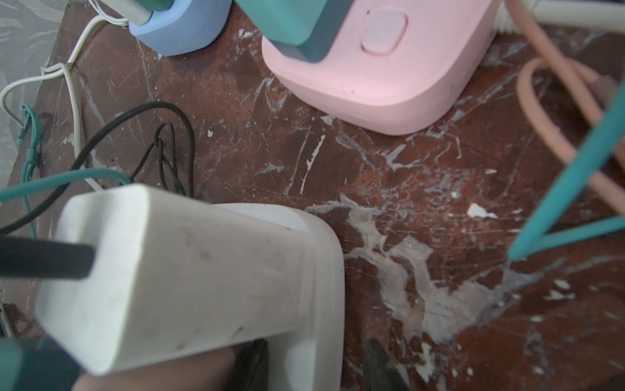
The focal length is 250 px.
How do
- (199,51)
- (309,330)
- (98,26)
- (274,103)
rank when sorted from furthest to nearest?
(98,26) → (199,51) → (274,103) → (309,330)

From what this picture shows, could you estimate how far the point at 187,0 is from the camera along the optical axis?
0.179 m

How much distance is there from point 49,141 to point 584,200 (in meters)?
0.551

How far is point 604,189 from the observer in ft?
0.211

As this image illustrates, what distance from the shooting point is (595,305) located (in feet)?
0.256

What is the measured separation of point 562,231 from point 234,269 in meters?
0.104

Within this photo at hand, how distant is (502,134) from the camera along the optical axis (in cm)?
9.9

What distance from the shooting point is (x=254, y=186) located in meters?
0.157

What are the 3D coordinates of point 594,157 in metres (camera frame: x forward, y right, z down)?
(0.043, 0.047, -0.006)

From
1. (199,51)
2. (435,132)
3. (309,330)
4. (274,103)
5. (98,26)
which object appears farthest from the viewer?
(98,26)

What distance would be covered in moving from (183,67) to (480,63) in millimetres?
220

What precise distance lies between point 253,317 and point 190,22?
0.203 m

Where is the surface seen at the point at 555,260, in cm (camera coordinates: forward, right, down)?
(8.5, 8.2, 2.0)

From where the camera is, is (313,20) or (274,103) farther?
(274,103)

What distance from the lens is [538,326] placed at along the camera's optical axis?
83mm

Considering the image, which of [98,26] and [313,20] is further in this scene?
[98,26]

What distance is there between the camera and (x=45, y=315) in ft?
0.201

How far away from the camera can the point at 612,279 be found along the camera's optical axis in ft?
0.254

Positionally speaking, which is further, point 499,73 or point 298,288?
point 499,73

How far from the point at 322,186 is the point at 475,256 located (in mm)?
73

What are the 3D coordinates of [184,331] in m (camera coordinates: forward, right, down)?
(0.049, -0.025, 0.025)

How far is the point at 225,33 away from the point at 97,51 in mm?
253

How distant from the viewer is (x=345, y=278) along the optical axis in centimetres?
11.8
